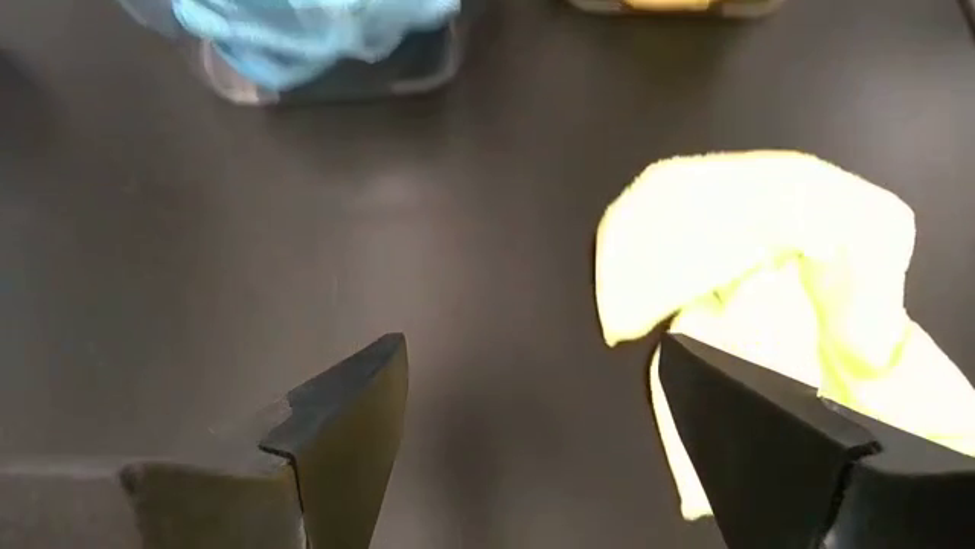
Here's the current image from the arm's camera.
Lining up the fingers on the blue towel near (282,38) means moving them 4.0 in left and 3.2 in up.
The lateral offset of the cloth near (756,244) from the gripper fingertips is 4.3 in right.
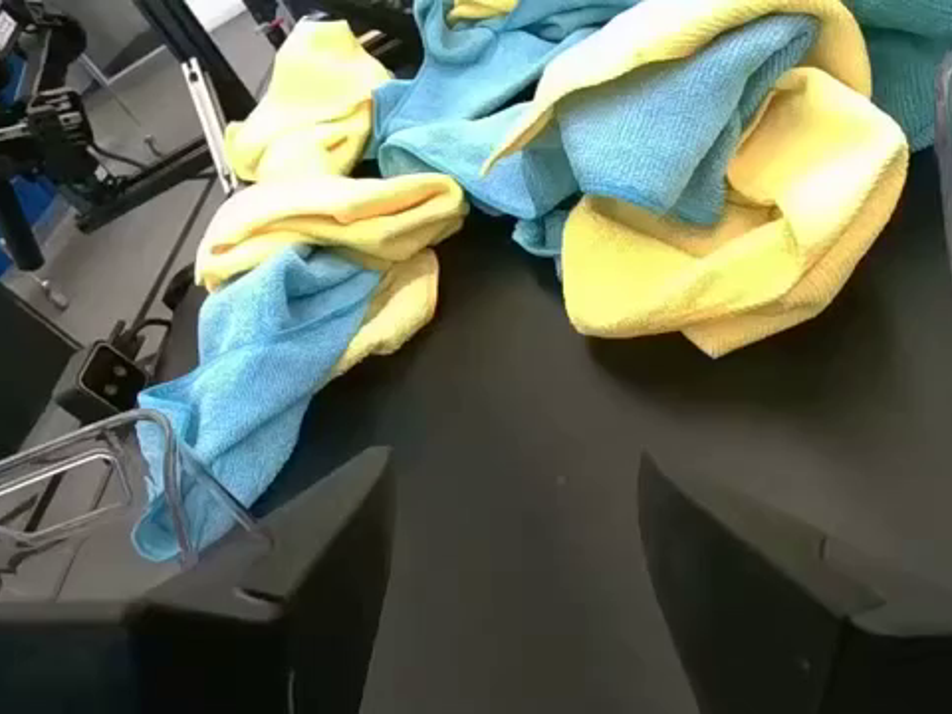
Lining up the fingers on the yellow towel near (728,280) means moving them 3.4 in right and 0.1 in up.
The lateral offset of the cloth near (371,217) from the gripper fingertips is 2.4 in left.
